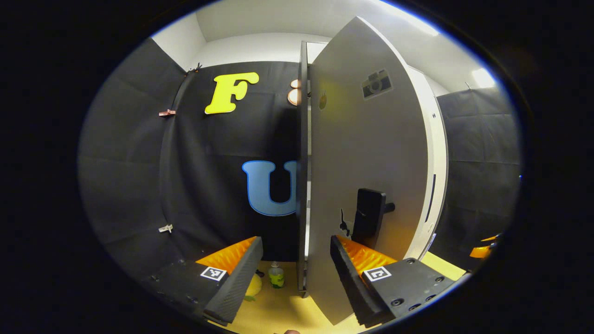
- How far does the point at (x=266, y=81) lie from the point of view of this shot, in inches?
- Around 27.6 inches.
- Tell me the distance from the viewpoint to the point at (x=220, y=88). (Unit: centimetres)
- Estimated at 65.0 centimetres.
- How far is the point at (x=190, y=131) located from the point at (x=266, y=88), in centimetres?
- It's about 48.8 centimetres.
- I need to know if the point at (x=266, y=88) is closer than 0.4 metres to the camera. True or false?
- false
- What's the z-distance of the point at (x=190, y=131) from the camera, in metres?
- I'd say 0.621 metres.
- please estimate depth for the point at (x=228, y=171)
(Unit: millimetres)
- 659 millimetres.
